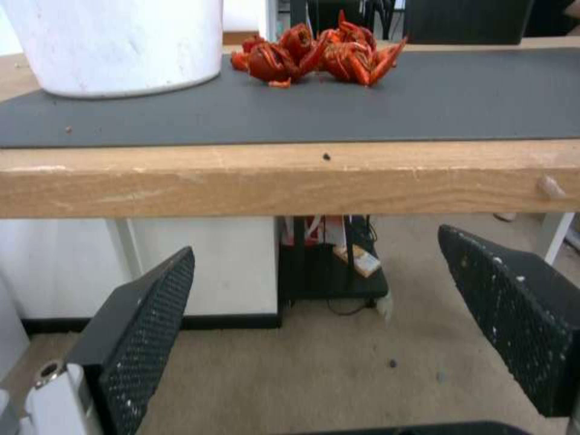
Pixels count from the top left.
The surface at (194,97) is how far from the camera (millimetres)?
Approximately 263 mm.
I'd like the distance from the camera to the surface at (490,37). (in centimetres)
60 cm from the camera.
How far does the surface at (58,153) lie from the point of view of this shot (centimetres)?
I'd say 17 cm.
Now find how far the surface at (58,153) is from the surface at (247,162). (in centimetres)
The distance is about 11 cm.
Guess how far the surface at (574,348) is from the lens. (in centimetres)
The camera is 7 cm from the surface at (574,348).
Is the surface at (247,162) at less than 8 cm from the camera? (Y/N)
N.
